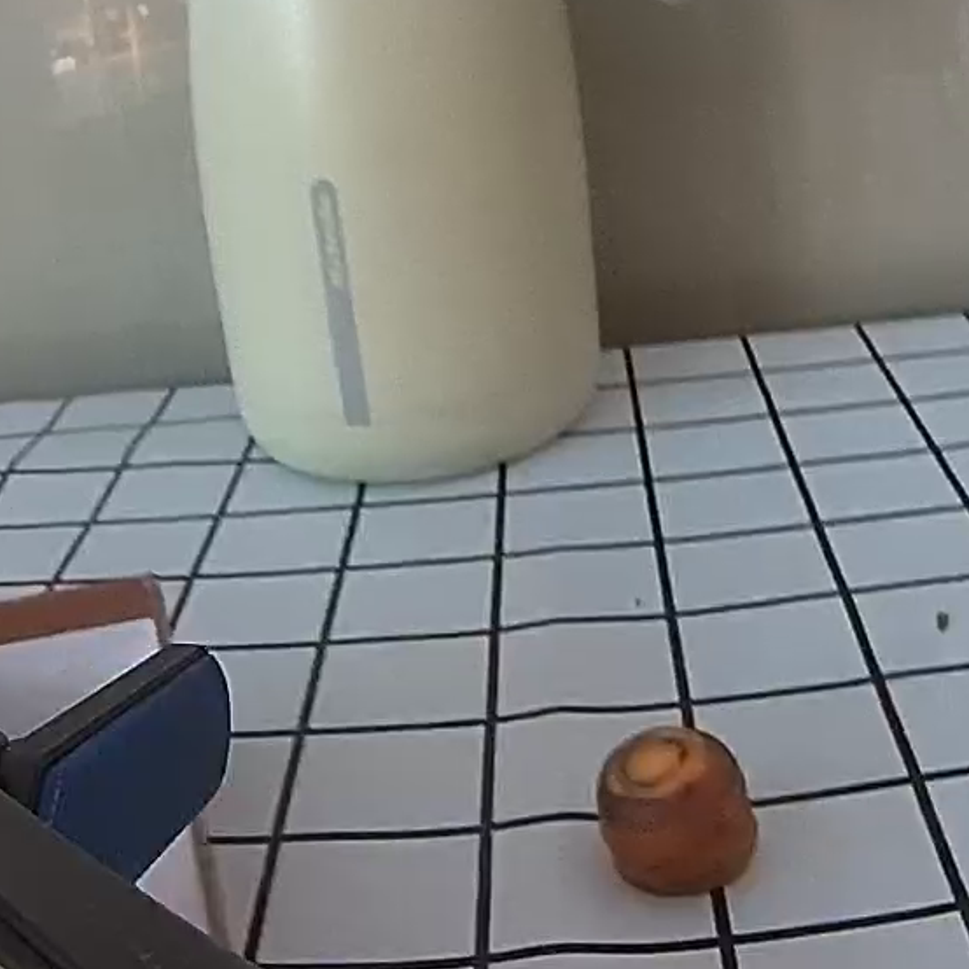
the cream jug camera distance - 15.2 inches
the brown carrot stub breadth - 1.2 inches
